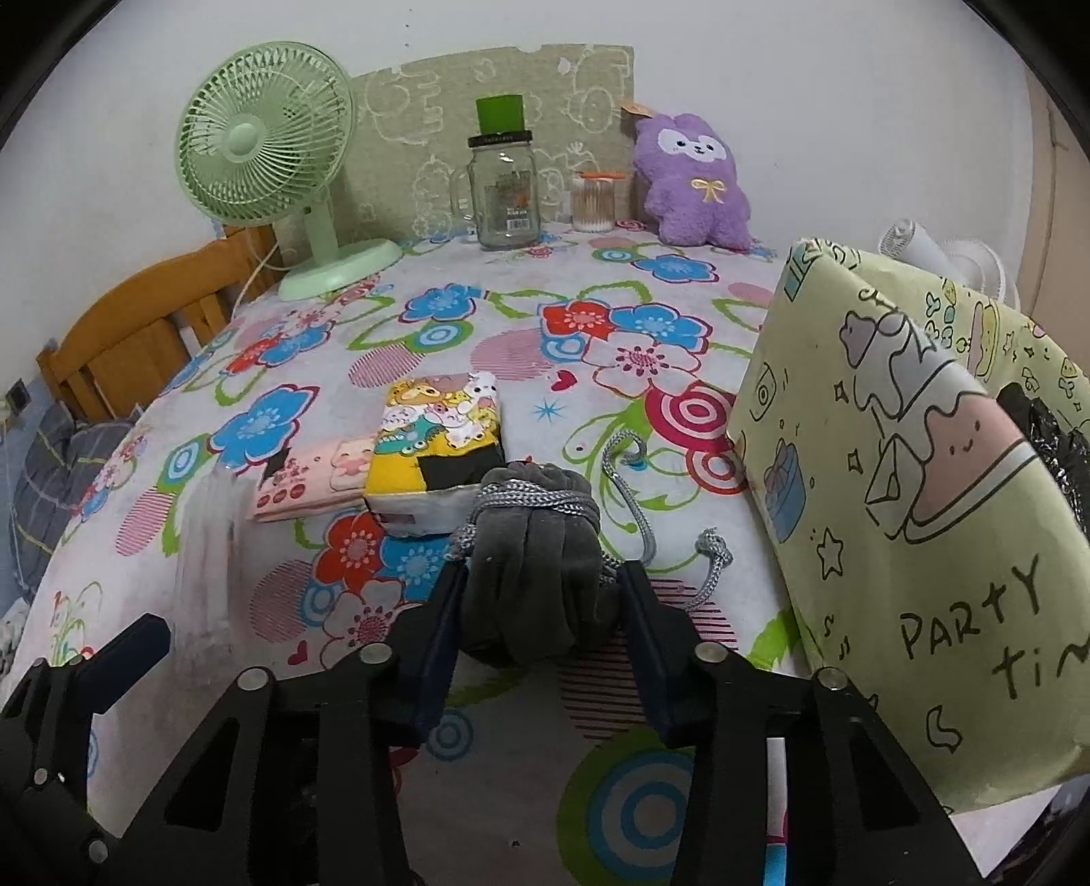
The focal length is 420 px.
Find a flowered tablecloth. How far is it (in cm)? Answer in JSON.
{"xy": [613, 327], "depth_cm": 26.6}
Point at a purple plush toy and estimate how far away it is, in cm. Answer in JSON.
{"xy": [689, 183], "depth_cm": 38.1}
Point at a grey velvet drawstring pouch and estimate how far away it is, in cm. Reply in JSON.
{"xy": [537, 532], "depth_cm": 10.9}
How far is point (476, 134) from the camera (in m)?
0.435
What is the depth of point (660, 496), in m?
0.162
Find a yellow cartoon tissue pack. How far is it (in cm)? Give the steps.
Location: (436, 444)
Opposite edges: (371, 461), (502, 448)
Apparent size = sqrt((502 - 371)**2 + (461 - 448)**2) = 132 px
Physical size ~ 4.9 cm
Distance = focal length * physical size / apparent size = 420 * 4.9 / 132 = 15.6 cm
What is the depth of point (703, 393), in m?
0.208
